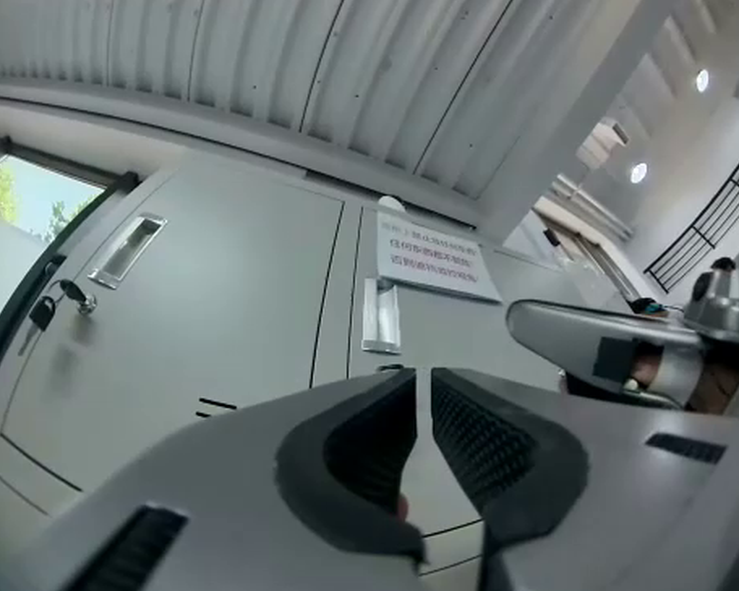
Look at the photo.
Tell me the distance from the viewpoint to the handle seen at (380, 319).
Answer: 27.4 centimetres.
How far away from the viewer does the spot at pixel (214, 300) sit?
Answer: 22.6 centimetres.
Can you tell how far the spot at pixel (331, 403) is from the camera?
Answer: 7.8 centimetres.
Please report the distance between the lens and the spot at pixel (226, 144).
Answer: 107.2 centimetres.
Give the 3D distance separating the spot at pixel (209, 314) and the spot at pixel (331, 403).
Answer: 19.3 centimetres.
